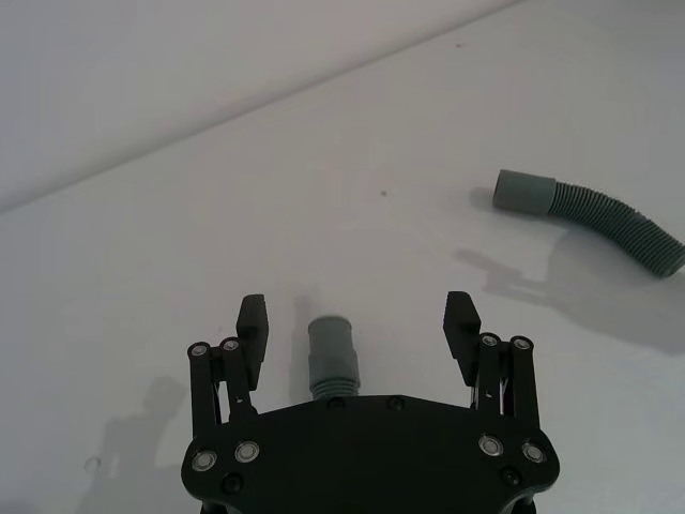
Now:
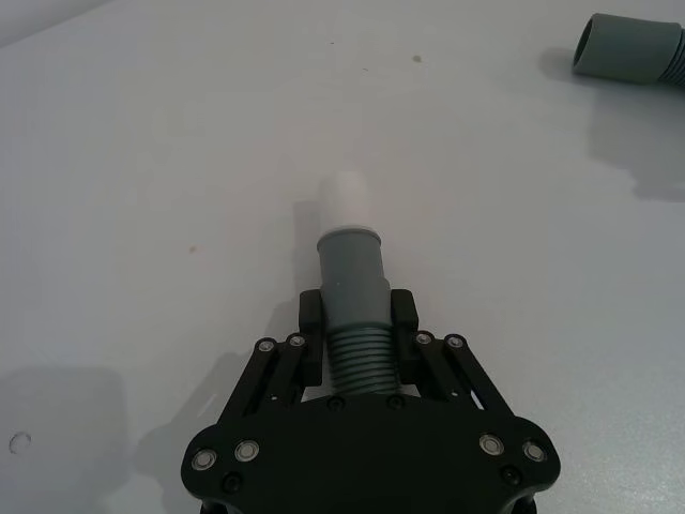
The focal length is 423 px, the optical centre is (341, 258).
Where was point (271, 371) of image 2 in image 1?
on the gripper
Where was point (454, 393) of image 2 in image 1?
on the gripper
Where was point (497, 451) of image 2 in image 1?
on the gripper
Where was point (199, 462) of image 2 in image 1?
on the gripper
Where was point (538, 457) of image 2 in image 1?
on the gripper
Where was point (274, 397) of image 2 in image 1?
on the gripper
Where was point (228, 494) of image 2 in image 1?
on the gripper
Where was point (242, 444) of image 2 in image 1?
on the gripper
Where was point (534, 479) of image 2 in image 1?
on the gripper
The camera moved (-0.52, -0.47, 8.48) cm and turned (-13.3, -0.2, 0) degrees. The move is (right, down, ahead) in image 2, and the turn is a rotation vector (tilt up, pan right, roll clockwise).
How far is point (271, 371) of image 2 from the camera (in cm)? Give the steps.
In image 1: it moves with the camera, so can't triangulate
Estimated depth ~ 13.7 cm
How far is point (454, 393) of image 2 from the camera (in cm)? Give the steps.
In image 1: it moves with the camera, so can't triangulate
Estimated depth ~ 12.0 cm
